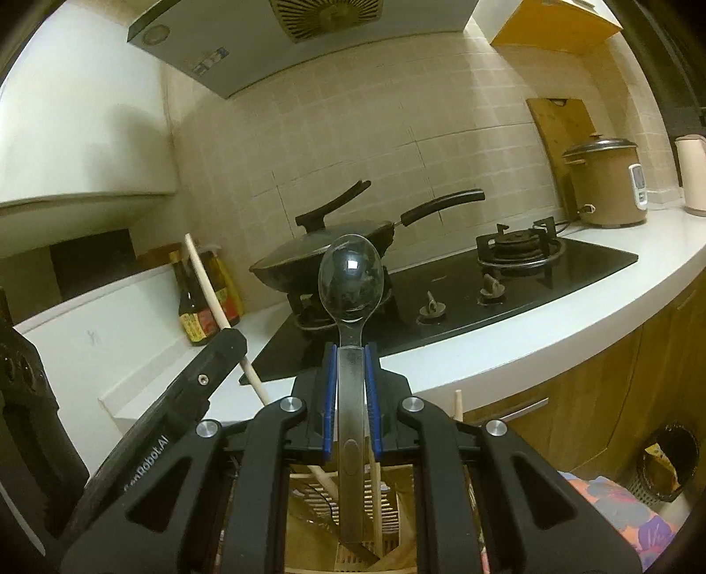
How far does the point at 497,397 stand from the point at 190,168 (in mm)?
1065

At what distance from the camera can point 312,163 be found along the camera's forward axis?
762 mm

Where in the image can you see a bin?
(666,464)

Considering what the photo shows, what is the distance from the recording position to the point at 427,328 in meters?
0.37

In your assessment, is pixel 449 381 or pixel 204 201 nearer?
pixel 449 381

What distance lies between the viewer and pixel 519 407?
26.7 cm

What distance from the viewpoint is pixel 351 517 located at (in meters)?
0.07

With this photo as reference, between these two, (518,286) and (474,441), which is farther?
(518,286)

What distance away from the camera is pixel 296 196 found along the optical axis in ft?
2.60

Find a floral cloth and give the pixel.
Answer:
(617,504)

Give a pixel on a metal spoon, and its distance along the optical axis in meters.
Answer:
(351, 276), 0.131 meters

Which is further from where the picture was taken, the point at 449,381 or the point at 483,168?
the point at 483,168

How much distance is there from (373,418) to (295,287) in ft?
1.45

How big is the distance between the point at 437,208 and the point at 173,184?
87.8 centimetres

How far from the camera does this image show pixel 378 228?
1.550ft

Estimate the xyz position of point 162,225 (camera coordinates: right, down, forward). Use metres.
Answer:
(-0.708, -0.233, 0.816)

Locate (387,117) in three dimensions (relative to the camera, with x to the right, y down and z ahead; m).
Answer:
(0.109, -0.520, 0.706)

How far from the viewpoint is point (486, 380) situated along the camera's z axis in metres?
0.25

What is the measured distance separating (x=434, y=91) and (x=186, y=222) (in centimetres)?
95.1

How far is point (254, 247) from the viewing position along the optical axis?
84.3cm
